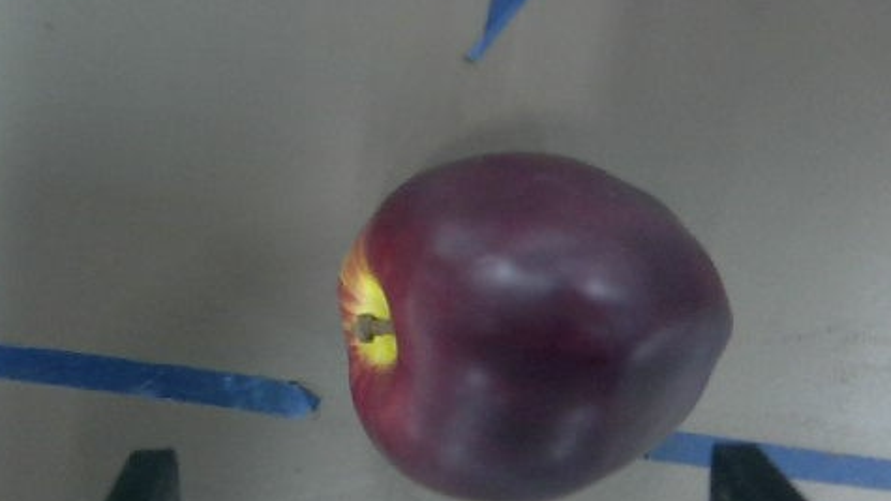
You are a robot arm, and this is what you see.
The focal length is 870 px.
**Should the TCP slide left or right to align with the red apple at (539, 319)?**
right

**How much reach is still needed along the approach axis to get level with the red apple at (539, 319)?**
3.1 centimetres

